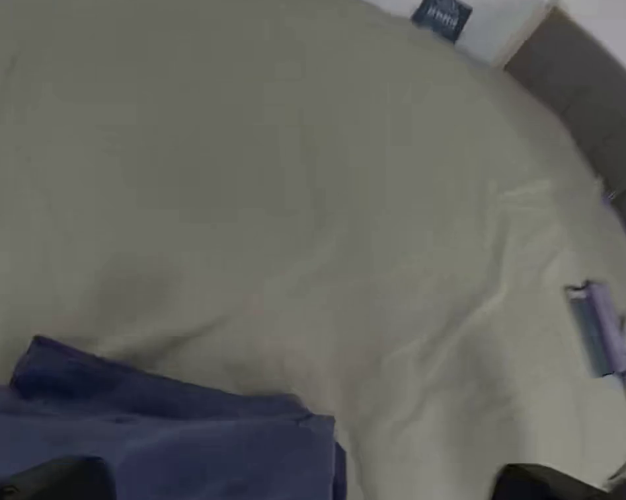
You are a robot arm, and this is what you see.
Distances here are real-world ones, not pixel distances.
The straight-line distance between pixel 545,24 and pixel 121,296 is one thousand three hundred forty-four millimetres.
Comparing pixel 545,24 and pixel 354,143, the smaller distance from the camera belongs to pixel 354,143.
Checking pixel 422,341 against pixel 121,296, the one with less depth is pixel 121,296.
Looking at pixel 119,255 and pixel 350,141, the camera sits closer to pixel 119,255.
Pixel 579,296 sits four hundred eighty millimetres from the camera.
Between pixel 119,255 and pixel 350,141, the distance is two hundred sixty-eight millimetres.
